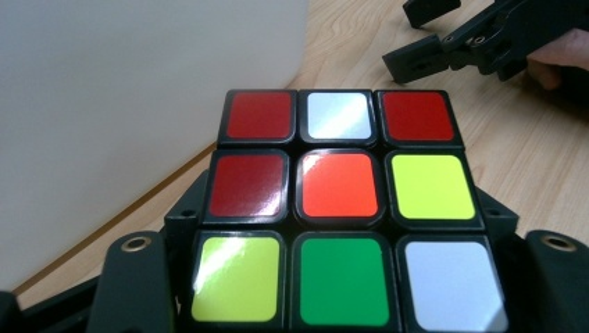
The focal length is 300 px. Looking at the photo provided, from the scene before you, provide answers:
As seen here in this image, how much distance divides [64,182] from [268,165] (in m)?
0.093

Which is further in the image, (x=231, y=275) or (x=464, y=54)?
(x=464, y=54)

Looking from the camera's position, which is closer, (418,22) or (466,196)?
(466,196)

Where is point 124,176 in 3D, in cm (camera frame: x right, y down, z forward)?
(-7.8, 0.5, 13.8)

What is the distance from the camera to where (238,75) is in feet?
0.523

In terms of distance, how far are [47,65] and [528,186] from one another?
0.769 feet

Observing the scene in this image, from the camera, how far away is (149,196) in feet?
0.544

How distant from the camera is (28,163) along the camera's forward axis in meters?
0.102

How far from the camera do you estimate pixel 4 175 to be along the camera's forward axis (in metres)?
0.099

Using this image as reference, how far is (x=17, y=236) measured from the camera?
11.5cm

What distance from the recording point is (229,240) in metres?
0.065

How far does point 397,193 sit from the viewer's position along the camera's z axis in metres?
0.069

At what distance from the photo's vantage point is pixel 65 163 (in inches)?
4.44

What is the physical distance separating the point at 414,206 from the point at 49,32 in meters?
0.106

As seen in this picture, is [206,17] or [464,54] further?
[464,54]

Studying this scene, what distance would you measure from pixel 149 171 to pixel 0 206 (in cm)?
5.5

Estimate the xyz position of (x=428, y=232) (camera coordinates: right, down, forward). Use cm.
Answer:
(2.9, 1.4, 6.5)

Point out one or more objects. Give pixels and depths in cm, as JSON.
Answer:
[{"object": "scrambled puzzle cube", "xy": [341, 208], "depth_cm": 6.8}]
